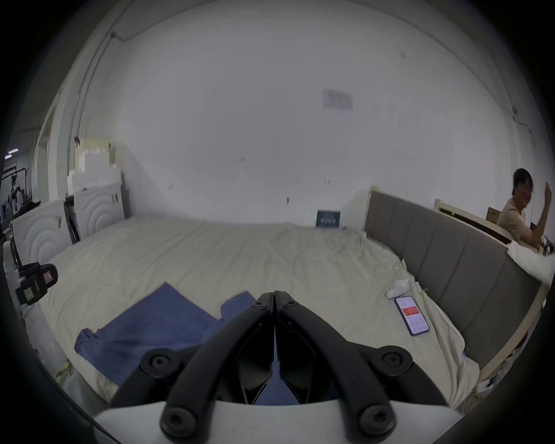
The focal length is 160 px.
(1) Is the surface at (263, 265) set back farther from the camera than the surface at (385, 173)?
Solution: no
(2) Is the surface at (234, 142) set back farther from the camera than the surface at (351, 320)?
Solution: yes
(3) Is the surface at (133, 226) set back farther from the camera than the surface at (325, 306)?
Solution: yes
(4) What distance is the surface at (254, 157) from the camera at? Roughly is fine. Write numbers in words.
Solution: one thousand eighty-five millimetres
